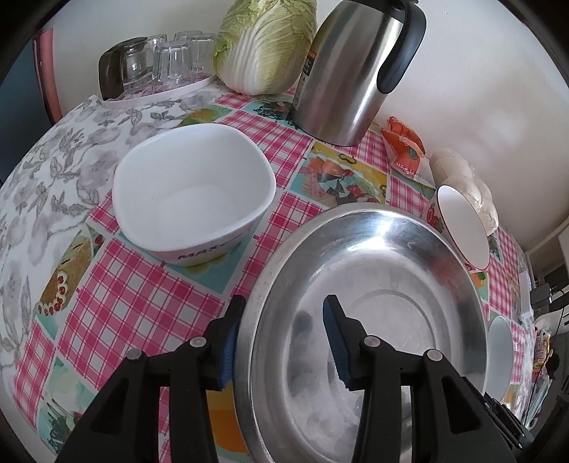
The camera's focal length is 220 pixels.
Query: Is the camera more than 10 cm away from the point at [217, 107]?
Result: yes
